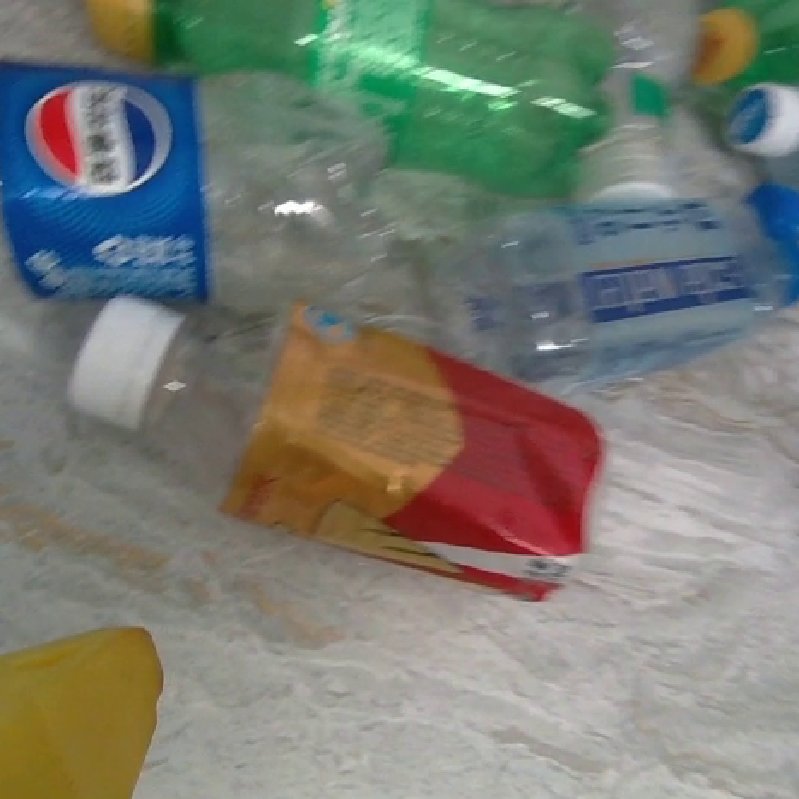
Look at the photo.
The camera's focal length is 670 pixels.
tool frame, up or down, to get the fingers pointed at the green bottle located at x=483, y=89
up
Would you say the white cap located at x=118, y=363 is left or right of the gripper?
left
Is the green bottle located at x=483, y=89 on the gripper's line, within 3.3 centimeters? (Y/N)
N
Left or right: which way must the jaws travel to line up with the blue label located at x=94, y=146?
left
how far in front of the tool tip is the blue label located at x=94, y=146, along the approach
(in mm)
around 85 millimeters
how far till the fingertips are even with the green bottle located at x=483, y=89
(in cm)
around 16.7 centimeters
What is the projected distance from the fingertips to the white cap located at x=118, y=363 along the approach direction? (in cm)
around 7.0 centimeters
